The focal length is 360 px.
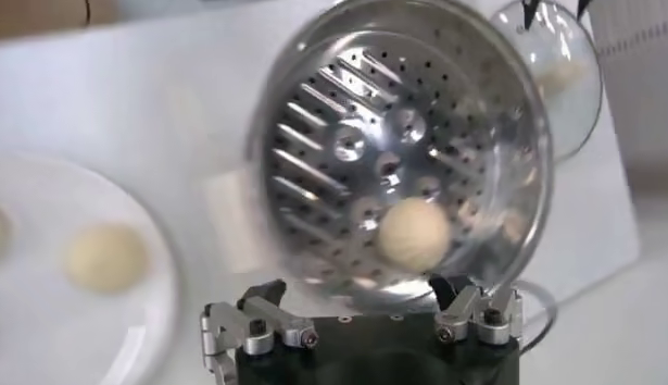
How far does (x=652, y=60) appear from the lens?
851 mm

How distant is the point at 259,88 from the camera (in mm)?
488

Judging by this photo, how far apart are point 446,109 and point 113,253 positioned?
42.6cm

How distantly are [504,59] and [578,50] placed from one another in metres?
0.414

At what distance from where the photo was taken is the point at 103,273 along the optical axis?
16.81 inches

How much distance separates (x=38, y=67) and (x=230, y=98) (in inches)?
8.26

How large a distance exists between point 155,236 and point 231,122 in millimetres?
172

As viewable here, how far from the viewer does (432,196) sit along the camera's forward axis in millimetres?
399

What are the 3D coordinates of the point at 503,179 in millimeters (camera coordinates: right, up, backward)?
(198, 14, -413)

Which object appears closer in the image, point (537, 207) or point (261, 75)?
point (537, 207)

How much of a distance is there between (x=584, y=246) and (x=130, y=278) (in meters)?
0.749

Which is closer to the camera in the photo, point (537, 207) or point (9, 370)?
point (537, 207)

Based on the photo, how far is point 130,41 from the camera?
437 mm

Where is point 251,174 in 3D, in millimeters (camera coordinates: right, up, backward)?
(-64, 14, -281)

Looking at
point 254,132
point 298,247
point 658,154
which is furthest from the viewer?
point 658,154

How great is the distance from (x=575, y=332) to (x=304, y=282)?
1.522 ft

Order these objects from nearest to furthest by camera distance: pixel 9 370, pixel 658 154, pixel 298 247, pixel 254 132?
pixel 254 132 < pixel 298 247 < pixel 9 370 < pixel 658 154

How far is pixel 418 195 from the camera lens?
39.4 cm

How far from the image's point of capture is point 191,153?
1.518 feet

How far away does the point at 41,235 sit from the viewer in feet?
1.345

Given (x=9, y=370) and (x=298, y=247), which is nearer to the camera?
(x=298, y=247)

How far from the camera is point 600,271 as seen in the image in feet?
2.171

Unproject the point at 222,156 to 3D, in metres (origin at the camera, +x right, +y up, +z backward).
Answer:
(-0.147, 0.048, -0.475)
